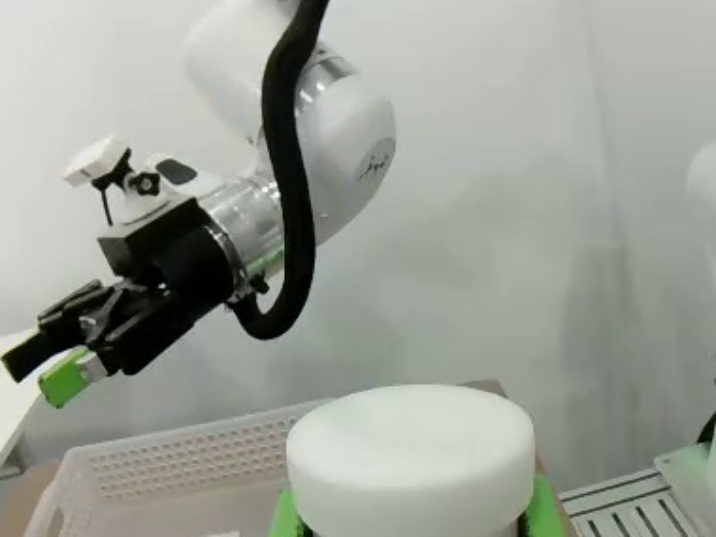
which nearer the point at (522,323) or the point at (172,32): the point at (172,32)
the point at (507,381) distance from lens: 1.52 m
the point at (470,343) or the point at (434,16) in front: the point at (434,16)
depth at the point at (637,358): 1.52 m
the point at (667,402) distance to camera: 1.55 m
line length the point at (434,16) to the point at (667,402): 1.07 m
